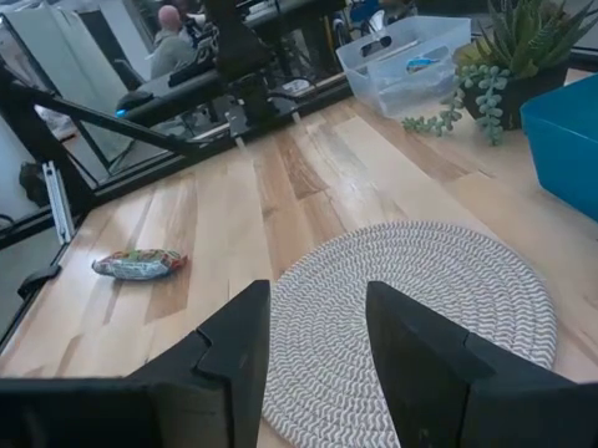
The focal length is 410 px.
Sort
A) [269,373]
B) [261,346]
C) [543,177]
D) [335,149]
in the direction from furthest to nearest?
[335,149], [543,177], [269,373], [261,346]

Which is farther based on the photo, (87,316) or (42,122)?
(42,122)

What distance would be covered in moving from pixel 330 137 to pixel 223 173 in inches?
6.88

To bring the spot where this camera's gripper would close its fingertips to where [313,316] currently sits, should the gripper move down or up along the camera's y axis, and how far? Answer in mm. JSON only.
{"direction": "down", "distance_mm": 48}

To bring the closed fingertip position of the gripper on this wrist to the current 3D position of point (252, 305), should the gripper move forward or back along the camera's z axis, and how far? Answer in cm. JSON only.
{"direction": "back", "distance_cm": 2.2}

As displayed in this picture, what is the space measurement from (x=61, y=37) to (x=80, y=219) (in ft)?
9.302

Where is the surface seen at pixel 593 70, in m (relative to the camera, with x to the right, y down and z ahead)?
(0.334, -0.175, 0.473)

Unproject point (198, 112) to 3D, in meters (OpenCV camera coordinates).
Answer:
(-0.252, -0.279, 1.005)

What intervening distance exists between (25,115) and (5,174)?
3.214 metres

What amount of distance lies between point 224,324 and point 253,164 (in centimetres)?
55.4

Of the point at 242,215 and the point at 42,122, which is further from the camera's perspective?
the point at 42,122

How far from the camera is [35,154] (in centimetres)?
66.2

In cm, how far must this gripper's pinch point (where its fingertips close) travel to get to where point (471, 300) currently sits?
18.3

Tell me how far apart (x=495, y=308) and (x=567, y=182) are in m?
0.119

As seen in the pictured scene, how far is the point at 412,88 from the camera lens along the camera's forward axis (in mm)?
554

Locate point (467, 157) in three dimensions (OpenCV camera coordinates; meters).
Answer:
(0.169, -0.067, 0.416)

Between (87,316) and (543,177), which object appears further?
(87,316)

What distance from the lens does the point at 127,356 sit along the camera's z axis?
341mm

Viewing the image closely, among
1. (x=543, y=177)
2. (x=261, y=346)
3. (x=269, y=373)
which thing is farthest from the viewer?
(x=543, y=177)

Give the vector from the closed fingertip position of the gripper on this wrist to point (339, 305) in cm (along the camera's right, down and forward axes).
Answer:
(2.4, 4.0, 18.5)

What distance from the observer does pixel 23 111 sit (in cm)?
63.4

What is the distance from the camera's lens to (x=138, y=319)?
0.382m

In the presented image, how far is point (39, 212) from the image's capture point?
2.460 feet

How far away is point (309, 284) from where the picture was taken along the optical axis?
0.326 meters

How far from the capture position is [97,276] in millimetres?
492

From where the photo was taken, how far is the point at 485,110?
0.398 metres

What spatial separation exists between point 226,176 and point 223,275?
26.4cm
